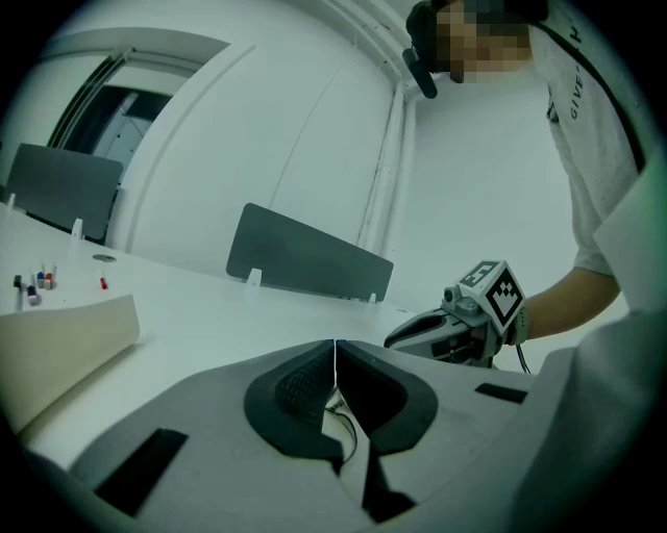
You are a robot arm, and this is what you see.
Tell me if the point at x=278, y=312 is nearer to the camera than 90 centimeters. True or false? true
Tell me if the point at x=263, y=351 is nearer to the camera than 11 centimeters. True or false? false
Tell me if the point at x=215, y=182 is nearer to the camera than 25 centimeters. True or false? false
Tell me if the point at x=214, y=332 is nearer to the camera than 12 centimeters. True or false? false
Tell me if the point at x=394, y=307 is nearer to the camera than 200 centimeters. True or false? true
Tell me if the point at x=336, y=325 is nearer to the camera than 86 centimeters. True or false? true
